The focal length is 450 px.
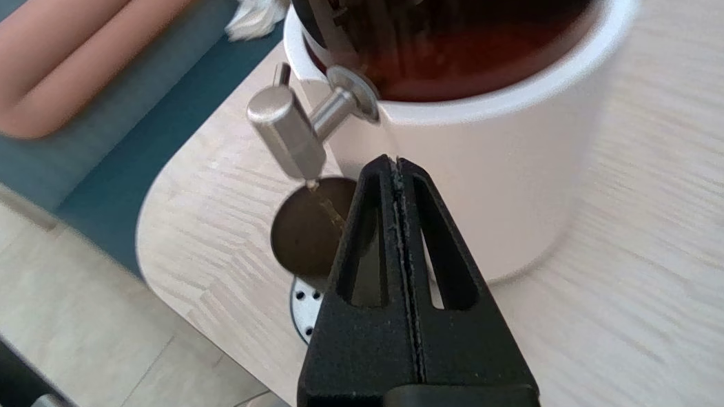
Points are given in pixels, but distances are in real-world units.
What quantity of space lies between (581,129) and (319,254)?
0.17 meters

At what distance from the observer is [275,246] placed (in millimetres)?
297

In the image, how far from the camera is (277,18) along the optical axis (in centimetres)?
119.3

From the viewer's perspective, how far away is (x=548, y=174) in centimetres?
28.3

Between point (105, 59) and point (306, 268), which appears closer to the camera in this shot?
point (306, 268)

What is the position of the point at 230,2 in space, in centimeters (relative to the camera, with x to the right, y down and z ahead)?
(-37.7, -57.5, 124.5)

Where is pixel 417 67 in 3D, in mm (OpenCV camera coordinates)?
(26, -66, 214)

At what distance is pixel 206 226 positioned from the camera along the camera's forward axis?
0.52 metres

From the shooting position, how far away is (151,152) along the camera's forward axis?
106.5cm

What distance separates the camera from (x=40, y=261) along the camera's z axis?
1703 millimetres

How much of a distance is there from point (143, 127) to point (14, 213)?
49.35 inches

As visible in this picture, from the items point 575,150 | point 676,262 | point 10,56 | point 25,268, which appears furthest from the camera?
point 25,268

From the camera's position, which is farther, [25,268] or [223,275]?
[25,268]

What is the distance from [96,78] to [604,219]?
1071 mm

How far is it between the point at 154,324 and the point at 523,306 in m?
1.33

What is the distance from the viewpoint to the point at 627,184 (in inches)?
16.75

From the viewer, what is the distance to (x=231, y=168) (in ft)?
1.84
